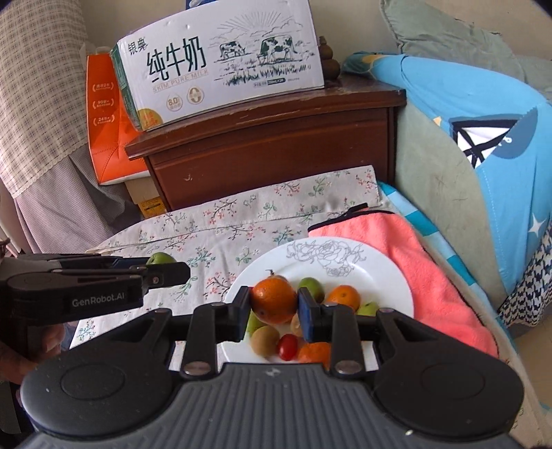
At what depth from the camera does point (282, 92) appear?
0.396 m

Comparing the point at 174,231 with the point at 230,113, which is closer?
the point at 230,113

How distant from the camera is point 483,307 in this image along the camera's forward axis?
0.683 feet

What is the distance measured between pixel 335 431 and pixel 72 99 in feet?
2.326

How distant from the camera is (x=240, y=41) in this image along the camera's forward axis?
338mm

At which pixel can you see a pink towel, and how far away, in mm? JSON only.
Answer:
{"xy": [414, 263], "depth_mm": 254}

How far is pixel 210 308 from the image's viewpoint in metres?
0.093

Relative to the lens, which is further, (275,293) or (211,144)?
(211,144)

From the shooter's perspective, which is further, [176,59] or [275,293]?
[176,59]

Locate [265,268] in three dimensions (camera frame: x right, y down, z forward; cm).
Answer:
(-0.8, 4.4, 31.4)

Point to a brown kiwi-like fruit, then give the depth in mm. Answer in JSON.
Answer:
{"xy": [265, 340], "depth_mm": 222}

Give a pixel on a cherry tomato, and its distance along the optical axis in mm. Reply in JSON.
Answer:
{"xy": [287, 346], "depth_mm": 218}

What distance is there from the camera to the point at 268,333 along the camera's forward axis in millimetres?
226

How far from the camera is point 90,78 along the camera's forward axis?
404 millimetres

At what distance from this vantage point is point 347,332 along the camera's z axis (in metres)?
0.075

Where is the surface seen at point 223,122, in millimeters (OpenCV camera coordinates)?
(-75, -168, 365)

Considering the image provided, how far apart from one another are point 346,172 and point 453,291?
0.274 metres

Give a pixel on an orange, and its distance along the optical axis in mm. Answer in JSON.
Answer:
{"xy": [273, 299], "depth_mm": 128}

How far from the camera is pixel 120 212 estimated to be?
23.29 inches

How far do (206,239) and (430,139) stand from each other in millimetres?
384

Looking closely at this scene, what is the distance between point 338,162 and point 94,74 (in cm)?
58.7
